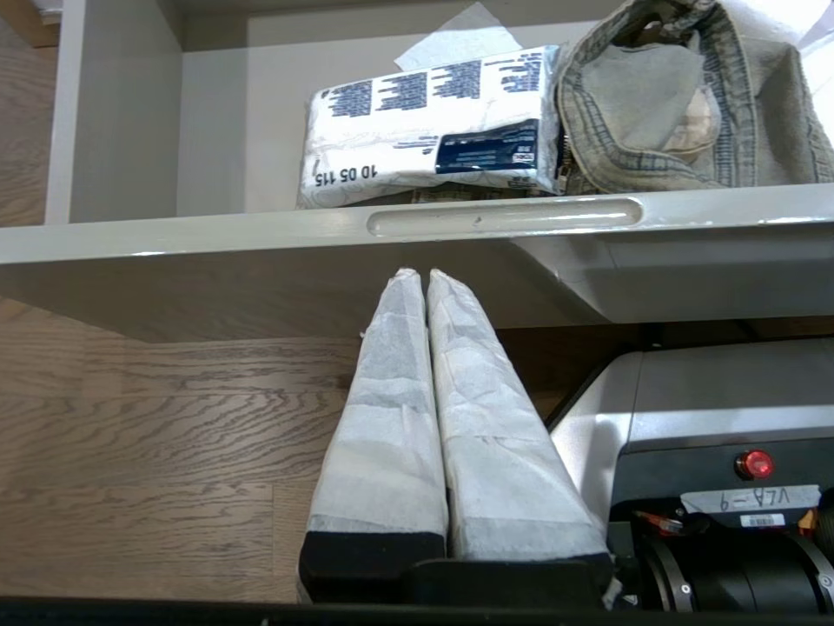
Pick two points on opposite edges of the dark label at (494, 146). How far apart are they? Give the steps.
Actual span ≈ 6.9 cm
Edges: (438, 149), (537, 144)
Span in the image = √((537 − 438)² + (149 − 144)²) = 99 px
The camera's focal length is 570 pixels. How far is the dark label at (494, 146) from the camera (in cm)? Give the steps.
Distance from the camera = focal length × actual span ÷ span in the image = 570 × 6.9 ÷ 99 = 39.7 cm
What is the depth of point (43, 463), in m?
0.87
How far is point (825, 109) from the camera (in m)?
0.43
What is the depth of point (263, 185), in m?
0.50
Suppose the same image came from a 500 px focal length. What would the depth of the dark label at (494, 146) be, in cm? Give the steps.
Distance from the camera = focal length × actual span ÷ span in the image = 500 × 6.9 ÷ 99 = 34.8 cm
